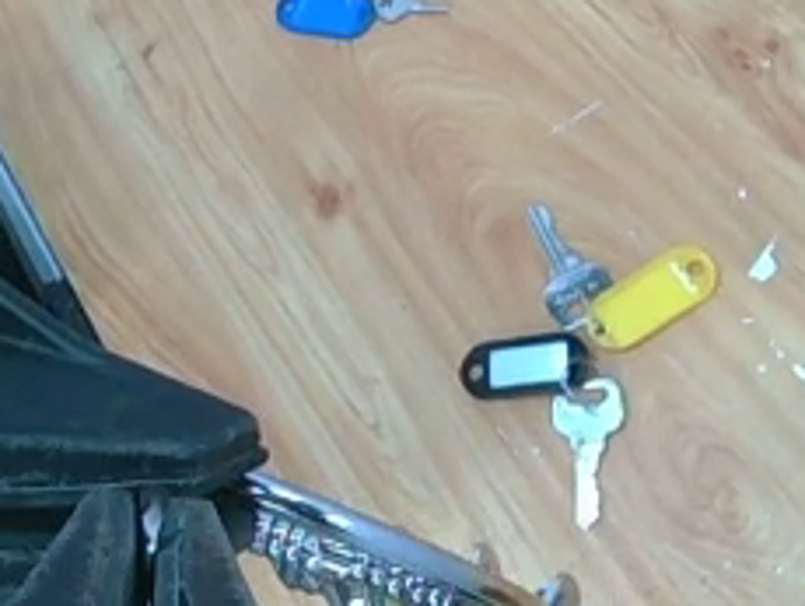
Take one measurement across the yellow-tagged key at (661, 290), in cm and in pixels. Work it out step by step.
True size ≈ 4.9 cm
Edges: (591, 335), (713, 259)
Size in the image = √((713 - 591)² + (335 - 259)²) = 144 px
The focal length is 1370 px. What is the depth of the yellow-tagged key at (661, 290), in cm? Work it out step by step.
Distance = focal length · true size / size in the image = 1370 · 4.9 / 144 = 46.6 cm
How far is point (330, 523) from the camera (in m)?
0.162
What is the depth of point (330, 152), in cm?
57.2
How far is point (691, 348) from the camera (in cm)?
47.4
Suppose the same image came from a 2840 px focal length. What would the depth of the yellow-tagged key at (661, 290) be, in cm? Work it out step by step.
Distance = focal length · true size / size in the image = 2840 · 4.9 / 144 = 96.6 cm
